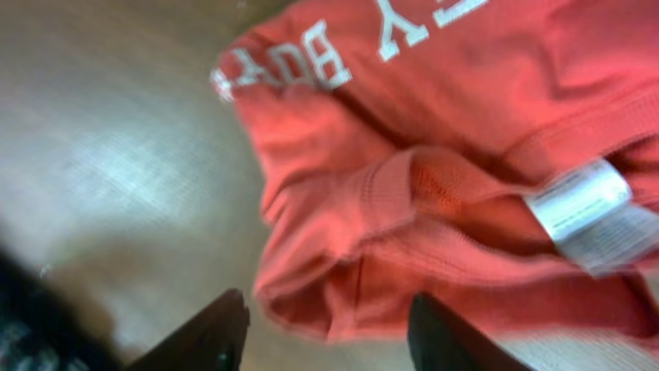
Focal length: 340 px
**Question:** Would a 1 centimeter gap between the fingers be wide enough for the white label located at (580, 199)? (yes/no)
**Answer:** no

**Question:** Hey, the place where the T-shirt located at (422, 104) is: how would the white label located at (580, 199) have to move to get there, in the camera's left/right, up/down and forward/back? [cm]
**Answer:** left: 6.4 centimeters, up: 4.2 centimeters, forward: 1.0 centimeters

